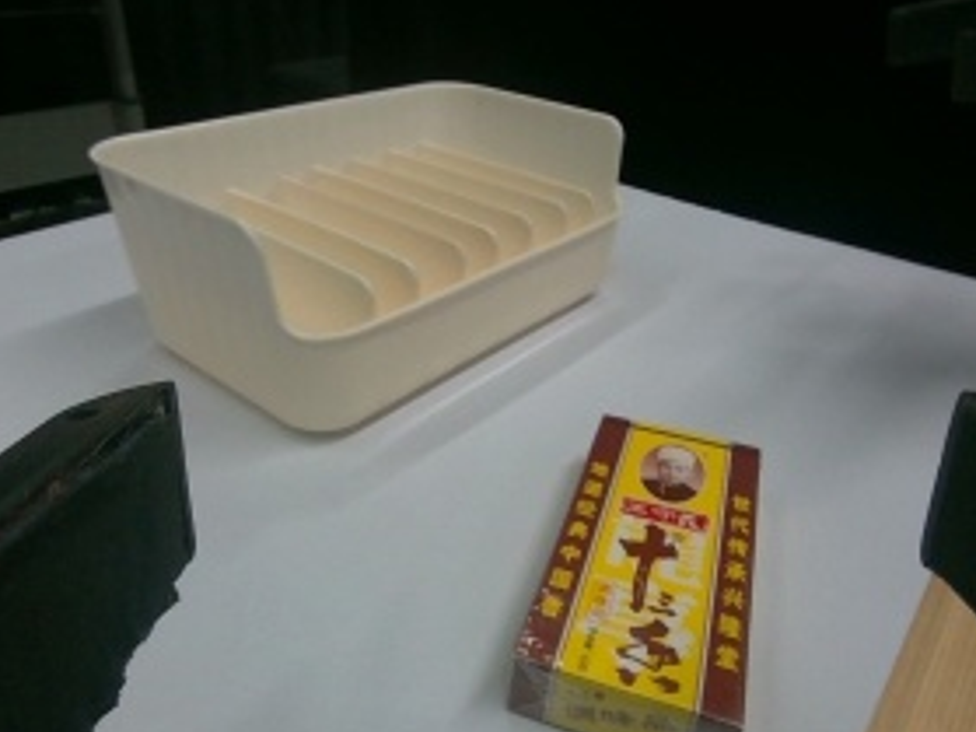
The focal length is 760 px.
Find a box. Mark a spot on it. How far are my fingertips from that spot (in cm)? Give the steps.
Where the fingertips would meet: at (551, 439), depth ≈ 11.4 cm
Box: at (631, 642), depth ≈ 20.0 cm
Forward = object depth - fingertip depth = 20.0 - 11.4 = 8.6 cm
Right of the fingertips ≈ 2.9 cm
Down from the fingertips ≈ 5.9 cm
Distance = √(forward² + right² + down²) = √(8.6² + 2.9² + 5.9²) = 10.8 cm
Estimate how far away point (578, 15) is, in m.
0.990
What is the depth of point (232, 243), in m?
0.262
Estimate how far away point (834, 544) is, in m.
0.272
